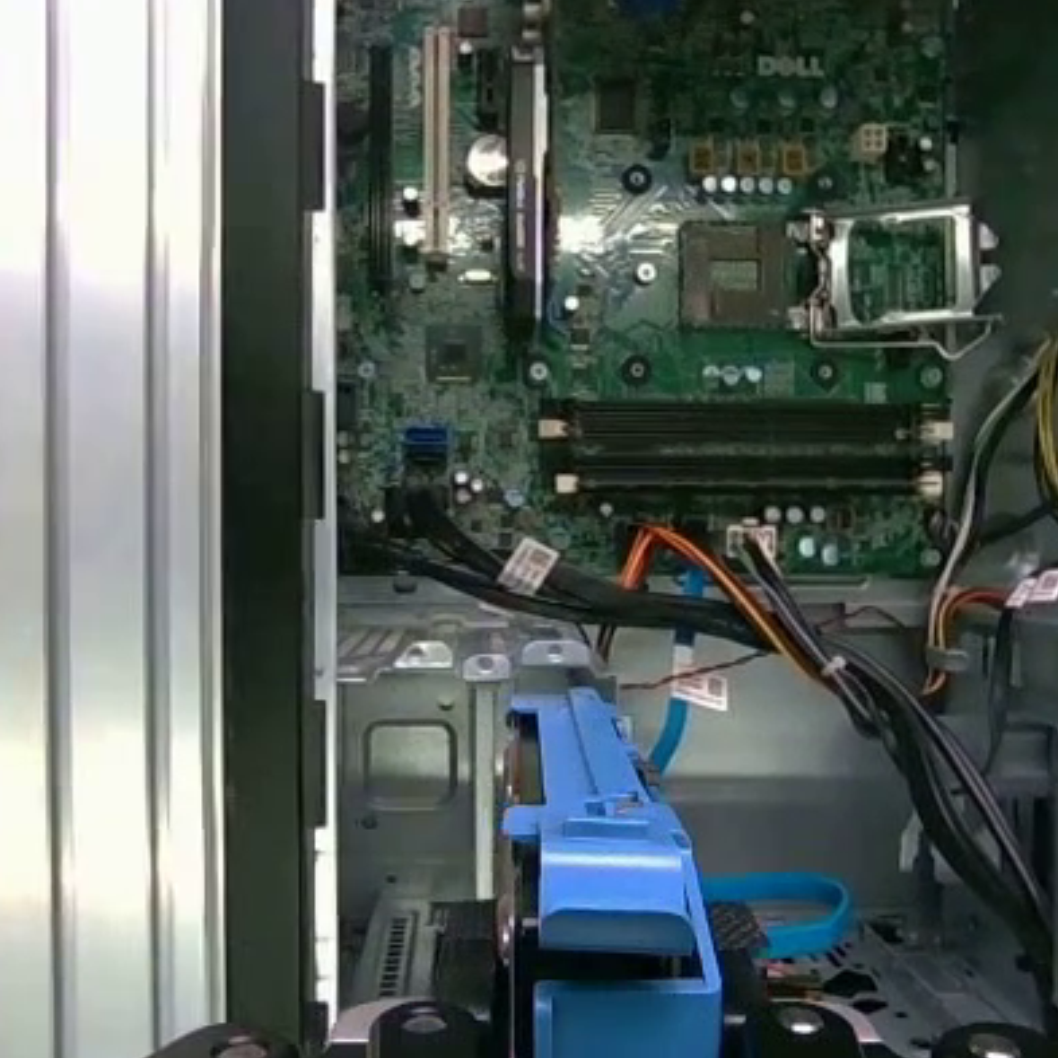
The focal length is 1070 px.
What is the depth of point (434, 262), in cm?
41.3
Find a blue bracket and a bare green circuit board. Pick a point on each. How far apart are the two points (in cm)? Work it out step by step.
Blue bracket: pixel (628, 1051), depth ≈ 11.9 cm
Bare green circuit board: pixel (712, 117), depth ≈ 41.8 cm
Offset in the image plane ≈ 23.2 cm
Depth offset = 41.8 - 11.9 = 29.9 cm
Total distance = √(offset in the image plane² + depth offset²) = √(23.2² + 29.9²) = 37.8 cm
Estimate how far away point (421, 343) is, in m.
0.415
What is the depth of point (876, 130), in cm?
41.2
